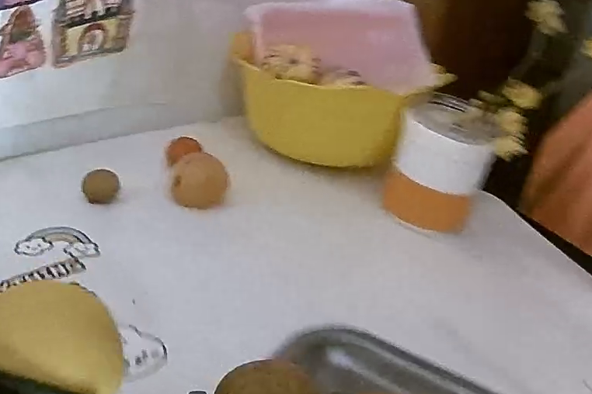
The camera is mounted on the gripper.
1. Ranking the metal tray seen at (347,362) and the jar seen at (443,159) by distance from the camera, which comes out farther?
I think the jar.
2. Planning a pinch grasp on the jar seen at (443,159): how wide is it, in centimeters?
Around 7.9 centimeters across.
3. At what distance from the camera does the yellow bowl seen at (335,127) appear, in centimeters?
Roughly 48.9 centimeters from the viewpoint.
